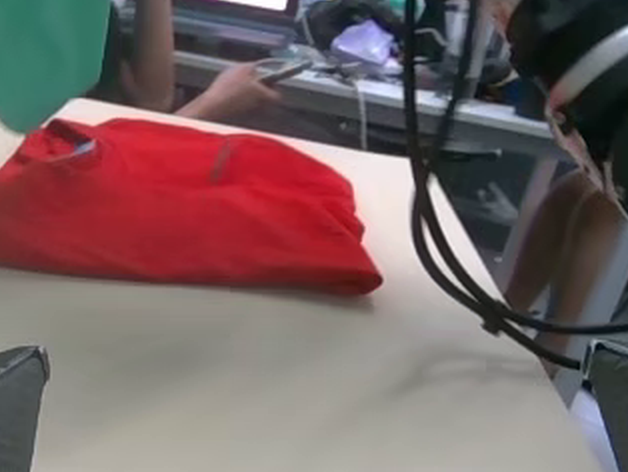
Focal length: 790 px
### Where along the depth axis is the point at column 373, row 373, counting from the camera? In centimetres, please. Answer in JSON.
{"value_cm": 34}

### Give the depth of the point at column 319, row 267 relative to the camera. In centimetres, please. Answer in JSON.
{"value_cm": 40}

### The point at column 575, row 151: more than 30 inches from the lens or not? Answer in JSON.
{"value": false}

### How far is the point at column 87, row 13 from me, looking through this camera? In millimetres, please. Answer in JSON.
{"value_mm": 316}

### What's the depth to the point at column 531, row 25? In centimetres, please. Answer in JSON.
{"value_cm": 35}

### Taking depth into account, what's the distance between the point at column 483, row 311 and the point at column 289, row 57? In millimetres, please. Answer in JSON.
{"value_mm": 912}

